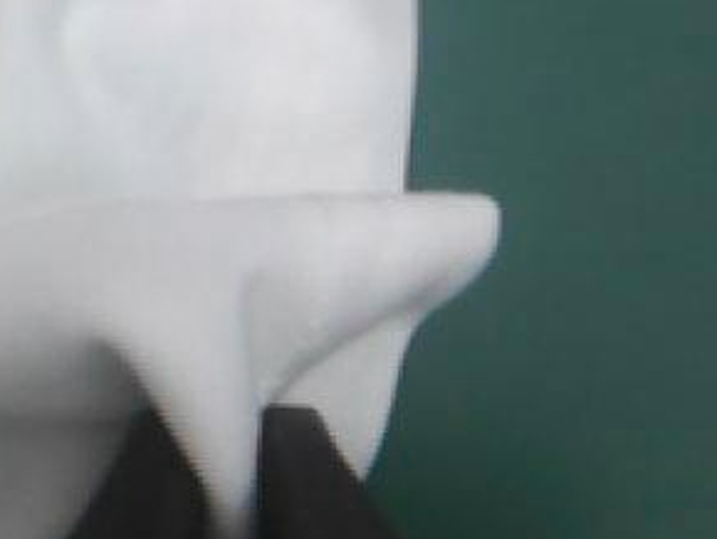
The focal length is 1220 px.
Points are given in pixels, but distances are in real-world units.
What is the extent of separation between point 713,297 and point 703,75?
29mm

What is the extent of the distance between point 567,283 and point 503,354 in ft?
0.041

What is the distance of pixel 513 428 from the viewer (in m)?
0.165

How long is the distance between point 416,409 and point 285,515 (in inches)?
2.62

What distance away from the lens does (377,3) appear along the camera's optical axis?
157mm

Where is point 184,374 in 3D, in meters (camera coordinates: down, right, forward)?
(0.010, -0.017, 0.117)

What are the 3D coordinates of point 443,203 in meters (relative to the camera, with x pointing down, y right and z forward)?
(-0.008, 0.011, 0.156)

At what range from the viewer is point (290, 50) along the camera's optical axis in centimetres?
15.3

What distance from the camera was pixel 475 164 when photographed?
0.533ft

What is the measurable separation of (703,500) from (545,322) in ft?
0.100

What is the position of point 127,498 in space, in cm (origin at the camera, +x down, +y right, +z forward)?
(1.8, -1.9, 9.8)

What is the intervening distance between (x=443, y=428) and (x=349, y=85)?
0.152 ft

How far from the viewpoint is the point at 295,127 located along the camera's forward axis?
0.152 metres

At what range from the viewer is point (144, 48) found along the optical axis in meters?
0.148

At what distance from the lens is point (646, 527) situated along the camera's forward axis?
16.8cm

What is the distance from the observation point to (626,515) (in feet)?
0.549

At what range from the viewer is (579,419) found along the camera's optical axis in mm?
166

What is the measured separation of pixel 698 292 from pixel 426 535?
0.048 m
